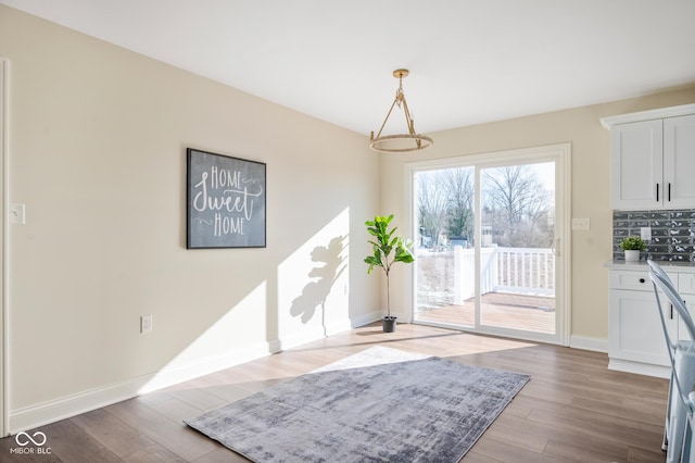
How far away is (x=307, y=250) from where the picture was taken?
4535 millimetres

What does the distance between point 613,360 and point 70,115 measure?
4.77m

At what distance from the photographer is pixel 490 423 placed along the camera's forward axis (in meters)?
2.54

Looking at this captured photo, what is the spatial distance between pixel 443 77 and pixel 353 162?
6.49ft

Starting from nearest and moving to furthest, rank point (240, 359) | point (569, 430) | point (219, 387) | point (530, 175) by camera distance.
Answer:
point (569, 430) → point (219, 387) → point (240, 359) → point (530, 175)

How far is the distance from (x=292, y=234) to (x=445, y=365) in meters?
2.01

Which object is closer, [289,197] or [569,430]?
[569,430]

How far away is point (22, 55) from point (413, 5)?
239 cm

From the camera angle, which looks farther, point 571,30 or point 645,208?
point 645,208

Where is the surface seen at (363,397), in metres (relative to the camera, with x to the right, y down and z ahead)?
(0.11, 1.21, 2.94)

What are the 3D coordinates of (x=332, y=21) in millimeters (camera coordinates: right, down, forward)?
(-93, -1336, 2564)

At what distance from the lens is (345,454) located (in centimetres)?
218

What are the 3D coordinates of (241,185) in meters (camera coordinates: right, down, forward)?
(-0.97, -0.42, 3.71)

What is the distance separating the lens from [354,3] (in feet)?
7.79

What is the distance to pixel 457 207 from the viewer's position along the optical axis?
5176 mm

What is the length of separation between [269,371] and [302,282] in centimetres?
116

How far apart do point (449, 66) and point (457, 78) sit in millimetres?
290

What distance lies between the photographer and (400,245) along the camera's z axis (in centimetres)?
505

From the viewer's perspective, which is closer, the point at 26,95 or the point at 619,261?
the point at 26,95

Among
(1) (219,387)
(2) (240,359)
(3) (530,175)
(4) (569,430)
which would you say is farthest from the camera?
(3) (530,175)

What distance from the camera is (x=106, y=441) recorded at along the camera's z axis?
7.61 feet

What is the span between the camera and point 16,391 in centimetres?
242

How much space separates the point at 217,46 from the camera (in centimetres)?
291
